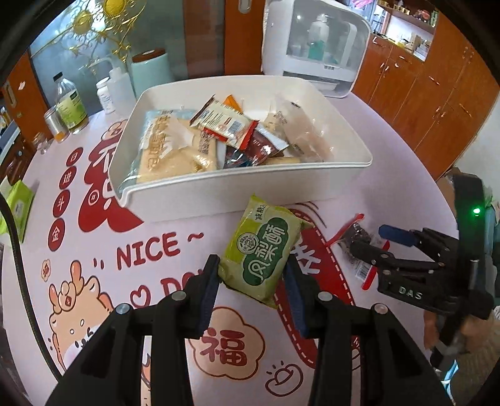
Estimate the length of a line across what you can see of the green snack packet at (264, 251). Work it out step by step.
Physical size: about 3.5 cm
Edge pixels: (231, 237), (286, 261)
Apparent size = sqrt((286 - 231)^2 + (261 - 237)^2) = 60 px
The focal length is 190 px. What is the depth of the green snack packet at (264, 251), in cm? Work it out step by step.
Depth = focal length * physical size / apparent size = 190 * 3.5 / 60 = 11.1 cm
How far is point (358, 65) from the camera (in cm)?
34.1
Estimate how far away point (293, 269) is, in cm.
9.8
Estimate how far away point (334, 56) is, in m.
0.331
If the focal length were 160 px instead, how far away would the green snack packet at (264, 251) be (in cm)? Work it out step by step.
Depth = focal length * physical size / apparent size = 160 * 3.5 / 60 = 9.3 cm
